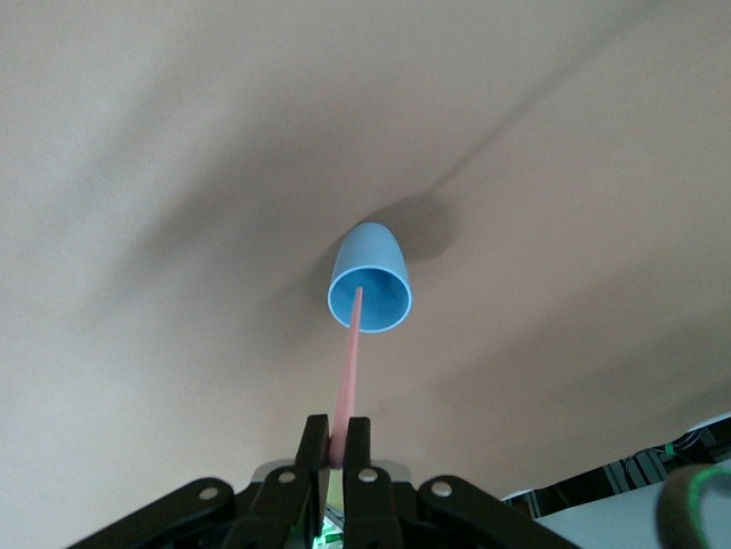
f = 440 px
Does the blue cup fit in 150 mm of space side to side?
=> Yes
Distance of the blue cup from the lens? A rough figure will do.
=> Approx. 379 mm
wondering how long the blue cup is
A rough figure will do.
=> Approx. 110 mm
